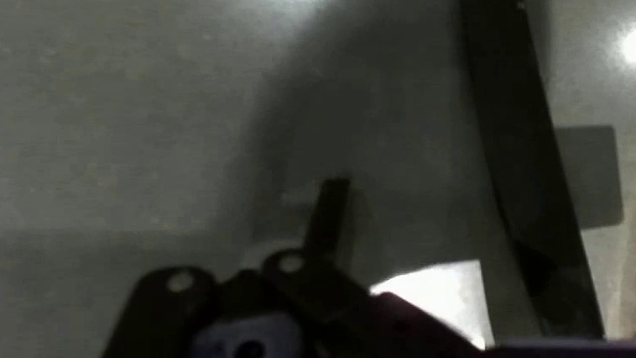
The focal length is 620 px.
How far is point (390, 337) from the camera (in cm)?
8.8
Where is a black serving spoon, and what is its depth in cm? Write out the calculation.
Position in the image: (519, 129)
Opposite edges: (482, 148), (554, 131)
Size in pixels = √((554 - 482)² + (148 - 131)²) = 74 px
Physical size ≈ 2.0 cm
Distance = focal length × physical size / size in pixels = 620 × 2.0 / 74 = 16.8 cm
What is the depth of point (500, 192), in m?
0.164
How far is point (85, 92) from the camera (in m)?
0.145
